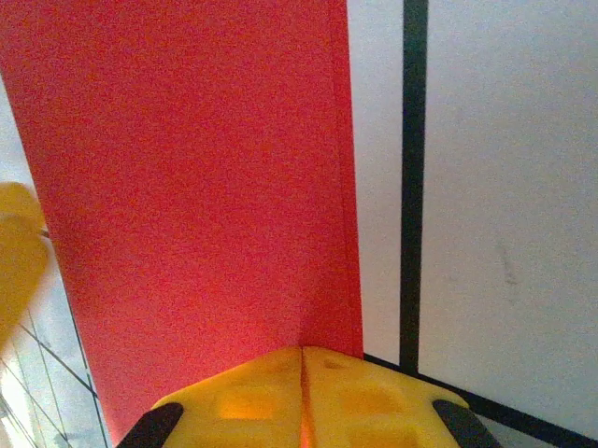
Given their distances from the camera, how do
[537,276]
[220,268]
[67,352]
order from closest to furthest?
[537,276] → [220,268] → [67,352]

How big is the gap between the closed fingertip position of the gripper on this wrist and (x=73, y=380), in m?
0.222

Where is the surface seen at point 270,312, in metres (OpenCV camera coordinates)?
(-0.007, 0.020, 0.089)

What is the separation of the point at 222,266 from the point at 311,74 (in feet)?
0.171

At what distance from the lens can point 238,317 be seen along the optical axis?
9.6 centimetres

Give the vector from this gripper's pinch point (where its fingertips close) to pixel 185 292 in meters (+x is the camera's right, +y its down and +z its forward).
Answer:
(-0.035, -0.015, 0.015)

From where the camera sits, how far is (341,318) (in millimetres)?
78

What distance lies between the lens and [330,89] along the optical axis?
67 millimetres

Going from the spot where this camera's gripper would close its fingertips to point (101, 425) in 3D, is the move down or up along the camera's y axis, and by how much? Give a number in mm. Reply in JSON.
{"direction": "down", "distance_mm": 88}

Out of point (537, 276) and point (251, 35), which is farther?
point (251, 35)

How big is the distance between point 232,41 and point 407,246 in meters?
0.055

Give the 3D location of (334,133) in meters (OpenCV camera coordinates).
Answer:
(0.007, -0.018, 0.069)

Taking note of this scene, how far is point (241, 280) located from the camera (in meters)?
0.092

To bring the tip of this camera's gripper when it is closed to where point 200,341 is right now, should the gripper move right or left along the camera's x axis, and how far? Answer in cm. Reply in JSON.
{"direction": "left", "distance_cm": 3.1}

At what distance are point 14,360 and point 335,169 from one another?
45.0 cm

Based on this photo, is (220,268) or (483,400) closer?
(483,400)

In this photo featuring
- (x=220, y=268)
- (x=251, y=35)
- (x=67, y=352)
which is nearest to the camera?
(x=251, y=35)

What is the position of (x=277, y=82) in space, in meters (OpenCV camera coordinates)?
(-0.004, -0.029, 0.073)

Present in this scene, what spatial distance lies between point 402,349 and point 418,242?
0.072 feet

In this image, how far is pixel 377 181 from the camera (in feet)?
0.205

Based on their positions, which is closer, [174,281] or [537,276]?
[537,276]

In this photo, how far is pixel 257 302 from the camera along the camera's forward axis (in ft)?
0.299

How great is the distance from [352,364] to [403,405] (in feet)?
0.050

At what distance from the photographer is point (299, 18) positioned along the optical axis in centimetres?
6.7

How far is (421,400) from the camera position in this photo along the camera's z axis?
0.062m

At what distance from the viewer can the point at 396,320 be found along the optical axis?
0.223 ft

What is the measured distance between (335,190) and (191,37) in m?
0.050
